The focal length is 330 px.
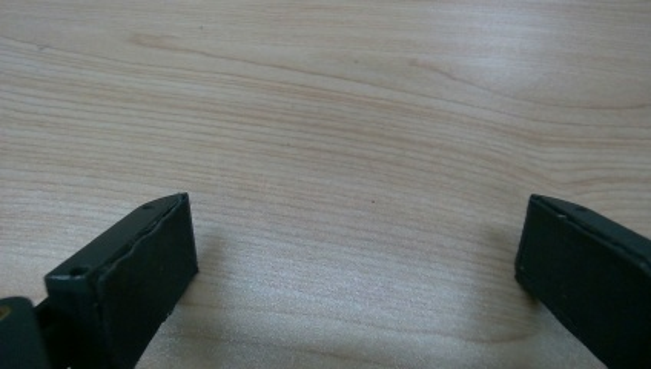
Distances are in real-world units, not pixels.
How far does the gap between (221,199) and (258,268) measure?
26 mm

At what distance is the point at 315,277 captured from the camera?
3.68 inches

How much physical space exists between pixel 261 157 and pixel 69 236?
6.2cm

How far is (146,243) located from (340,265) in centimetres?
5.1

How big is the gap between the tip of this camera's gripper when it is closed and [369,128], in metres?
0.027

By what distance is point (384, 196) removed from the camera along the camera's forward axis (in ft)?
0.344

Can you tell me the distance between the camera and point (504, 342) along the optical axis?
0.281 ft

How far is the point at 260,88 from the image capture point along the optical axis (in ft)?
0.412

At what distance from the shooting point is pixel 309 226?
10.0cm

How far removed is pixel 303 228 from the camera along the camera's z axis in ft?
0.329

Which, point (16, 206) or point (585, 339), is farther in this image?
point (16, 206)

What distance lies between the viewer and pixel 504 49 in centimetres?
13.4

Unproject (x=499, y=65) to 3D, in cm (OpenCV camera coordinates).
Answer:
(6.9, -4.7, 13.0)

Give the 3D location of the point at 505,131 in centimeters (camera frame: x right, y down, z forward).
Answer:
(6.3, -1.8, 11.6)

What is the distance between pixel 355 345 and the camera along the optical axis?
3.37 inches

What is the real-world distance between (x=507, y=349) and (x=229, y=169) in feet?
0.310

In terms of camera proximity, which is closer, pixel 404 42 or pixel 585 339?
pixel 585 339

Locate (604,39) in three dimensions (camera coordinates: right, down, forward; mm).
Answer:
(115, -60, 137)

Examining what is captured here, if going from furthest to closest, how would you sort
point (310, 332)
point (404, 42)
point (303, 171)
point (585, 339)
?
point (404, 42) → point (303, 171) → point (310, 332) → point (585, 339)

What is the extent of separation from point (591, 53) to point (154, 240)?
0.554ft

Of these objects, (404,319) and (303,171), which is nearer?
(404,319)

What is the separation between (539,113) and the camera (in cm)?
12.0

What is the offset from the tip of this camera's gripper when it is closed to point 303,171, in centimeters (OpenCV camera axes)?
(-1.6, -1.1, -0.3)

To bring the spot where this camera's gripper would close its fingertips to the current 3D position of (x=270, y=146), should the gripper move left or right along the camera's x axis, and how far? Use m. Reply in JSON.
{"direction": "left", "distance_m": 0.027}

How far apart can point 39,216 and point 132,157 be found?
0.104ft

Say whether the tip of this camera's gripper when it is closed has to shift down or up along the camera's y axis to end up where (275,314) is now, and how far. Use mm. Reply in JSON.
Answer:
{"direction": "down", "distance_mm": 28}

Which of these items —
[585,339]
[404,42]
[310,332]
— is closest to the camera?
[585,339]
